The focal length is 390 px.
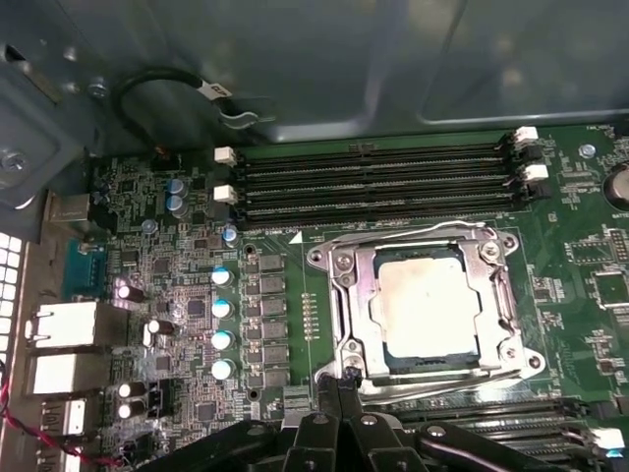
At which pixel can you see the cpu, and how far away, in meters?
(429, 300), 0.177 meters

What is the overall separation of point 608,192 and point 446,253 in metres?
0.09

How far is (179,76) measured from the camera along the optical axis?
0.508ft

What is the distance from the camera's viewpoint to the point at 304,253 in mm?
191

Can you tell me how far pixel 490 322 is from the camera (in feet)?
0.57

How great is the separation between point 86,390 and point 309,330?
0.10m

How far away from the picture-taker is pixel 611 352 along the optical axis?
17.7 cm

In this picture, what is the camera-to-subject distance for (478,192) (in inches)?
7.68

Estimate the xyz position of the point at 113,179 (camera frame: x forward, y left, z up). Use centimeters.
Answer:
(20.4, 10.5, 3.3)

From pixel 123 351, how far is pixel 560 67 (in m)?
0.23

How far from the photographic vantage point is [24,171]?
137 millimetres

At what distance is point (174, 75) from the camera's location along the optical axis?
15.4cm

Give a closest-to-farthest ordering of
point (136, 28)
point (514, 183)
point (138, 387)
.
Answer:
1. point (136, 28)
2. point (138, 387)
3. point (514, 183)

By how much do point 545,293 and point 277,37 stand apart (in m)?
0.17

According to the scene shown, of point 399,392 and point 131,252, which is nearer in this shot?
point 399,392

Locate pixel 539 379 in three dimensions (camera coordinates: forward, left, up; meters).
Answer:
(0.174, -0.102, -0.062)

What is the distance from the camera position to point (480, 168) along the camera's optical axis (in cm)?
19.9

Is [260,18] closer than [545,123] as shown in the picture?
Yes
